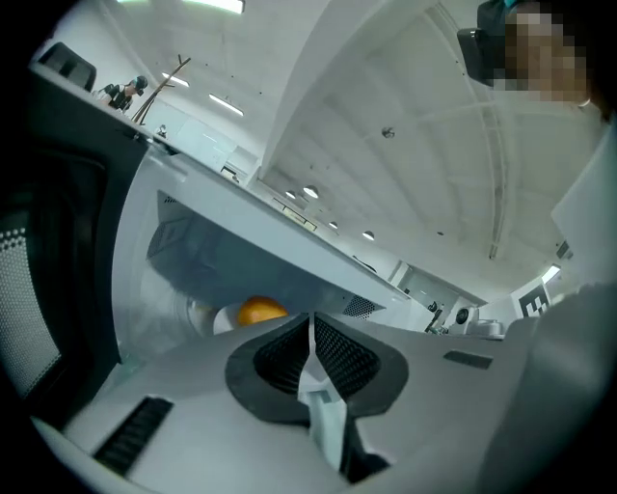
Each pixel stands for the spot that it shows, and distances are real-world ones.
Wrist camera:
What's the as-the-crow-flies distance from point <332, 112> to point <216, 146>? No need to be exact.
=> I get 3.4 metres.
What's the as-the-crow-flies distance from point <281, 190> to point <352, 263>? No need to be exact.
=> I get 6.6 metres.
What's the as-the-crow-flies distance from point <296, 281> to point <249, 146>? No need to be exact.
=> I get 5.0 metres.
Is the distance from the camera to point <281, 190> greater than the distance to point <352, 263>? (Y/N)
=> Y
camera to point <249, 146> distance pls
No need to be exact.
=> Estimated at 3.8 metres.
